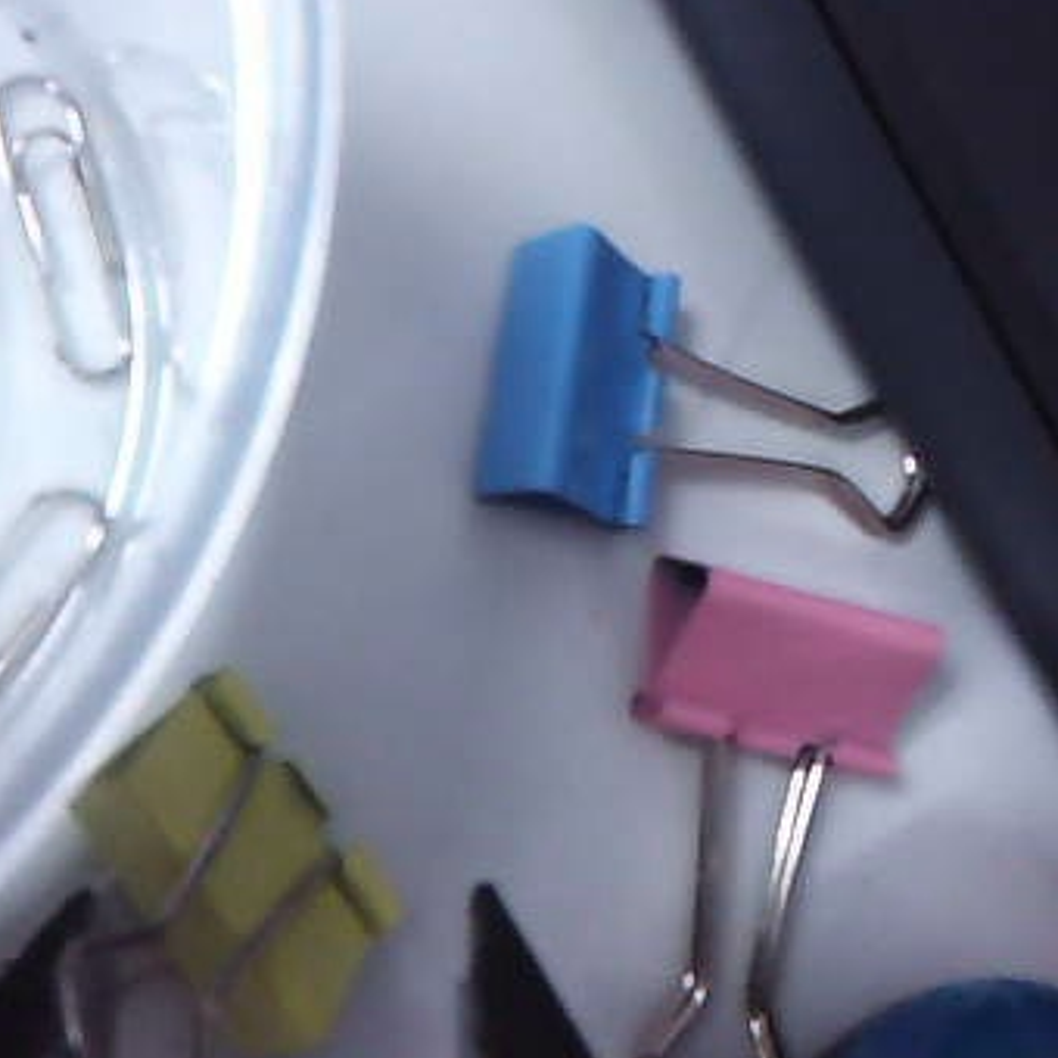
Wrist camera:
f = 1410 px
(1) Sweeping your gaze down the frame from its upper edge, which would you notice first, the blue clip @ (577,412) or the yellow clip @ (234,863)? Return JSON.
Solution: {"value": "the blue clip"}
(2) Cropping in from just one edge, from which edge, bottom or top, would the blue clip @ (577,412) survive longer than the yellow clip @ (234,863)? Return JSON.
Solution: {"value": "bottom"}
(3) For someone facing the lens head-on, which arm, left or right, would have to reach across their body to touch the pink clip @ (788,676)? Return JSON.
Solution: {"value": "right"}
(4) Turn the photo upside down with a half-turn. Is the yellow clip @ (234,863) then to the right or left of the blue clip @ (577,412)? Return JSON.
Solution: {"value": "right"}
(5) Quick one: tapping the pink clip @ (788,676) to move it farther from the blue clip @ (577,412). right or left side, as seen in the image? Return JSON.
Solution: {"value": "left"}
